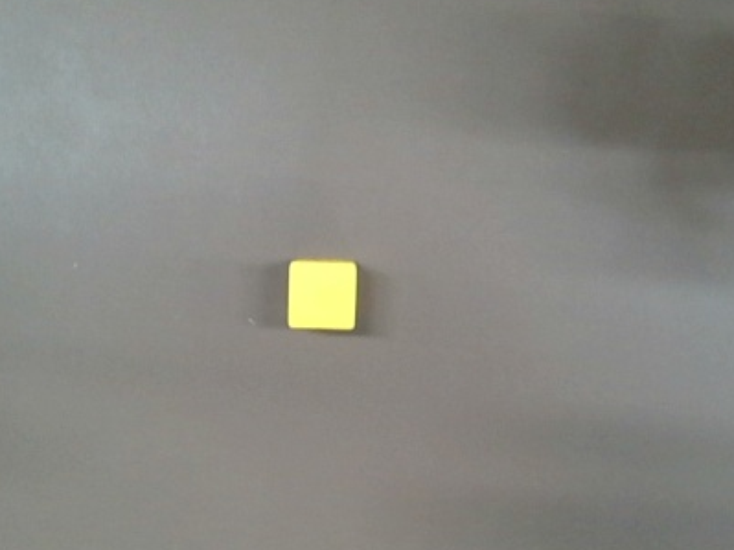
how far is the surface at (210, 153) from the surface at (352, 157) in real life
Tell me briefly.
approx 112 millimetres

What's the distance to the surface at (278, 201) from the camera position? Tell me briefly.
It's about 570 millimetres away.

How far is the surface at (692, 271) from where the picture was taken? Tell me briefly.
580 millimetres, roughly.

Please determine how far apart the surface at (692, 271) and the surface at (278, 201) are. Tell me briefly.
They're about 336 millimetres apart.

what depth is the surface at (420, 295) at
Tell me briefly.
It's 577 millimetres away.

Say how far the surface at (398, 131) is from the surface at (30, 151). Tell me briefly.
Around 293 millimetres, point to point.

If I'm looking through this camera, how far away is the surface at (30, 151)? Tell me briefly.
Its depth is about 564 millimetres.

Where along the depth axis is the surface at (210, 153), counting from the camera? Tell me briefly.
Approximately 567 millimetres.

